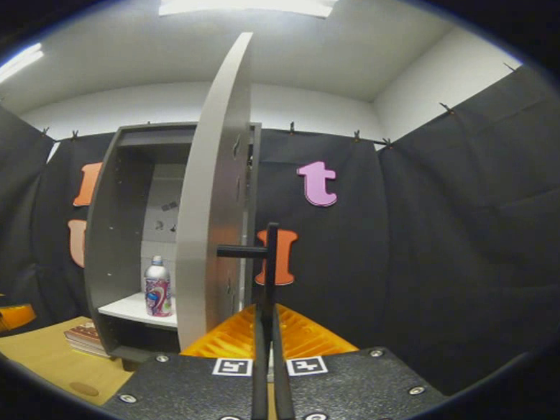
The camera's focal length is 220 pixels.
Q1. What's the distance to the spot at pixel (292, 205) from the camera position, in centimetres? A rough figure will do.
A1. around 104 centimetres

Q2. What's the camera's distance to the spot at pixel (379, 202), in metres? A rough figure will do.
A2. around 1.11 metres

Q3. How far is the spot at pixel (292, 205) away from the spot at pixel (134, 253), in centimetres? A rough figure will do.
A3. around 74 centimetres

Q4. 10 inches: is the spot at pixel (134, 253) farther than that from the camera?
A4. yes

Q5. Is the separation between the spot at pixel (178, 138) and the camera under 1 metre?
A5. yes

